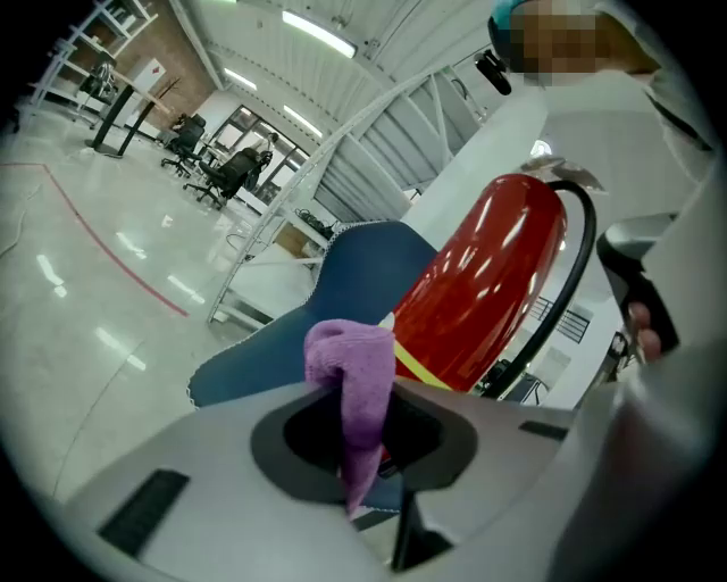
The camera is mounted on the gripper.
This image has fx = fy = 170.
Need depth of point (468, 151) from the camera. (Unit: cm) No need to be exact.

61 centimetres

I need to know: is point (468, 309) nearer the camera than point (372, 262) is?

yes

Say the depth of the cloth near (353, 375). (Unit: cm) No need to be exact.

8 centimetres

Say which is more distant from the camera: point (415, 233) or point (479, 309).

point (415, 233)

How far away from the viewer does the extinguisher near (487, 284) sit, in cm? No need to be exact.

13 centimetres

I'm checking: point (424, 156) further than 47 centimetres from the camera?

yes

